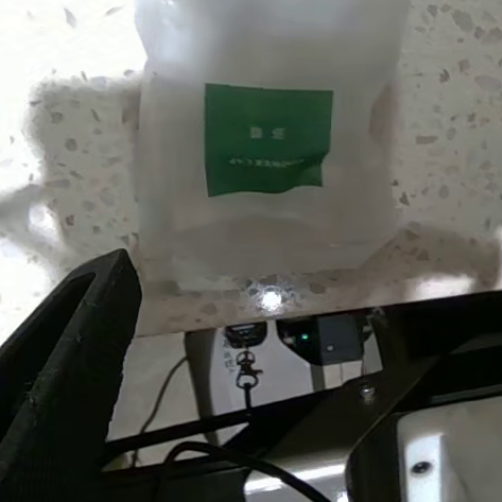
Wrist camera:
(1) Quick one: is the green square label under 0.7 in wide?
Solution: no
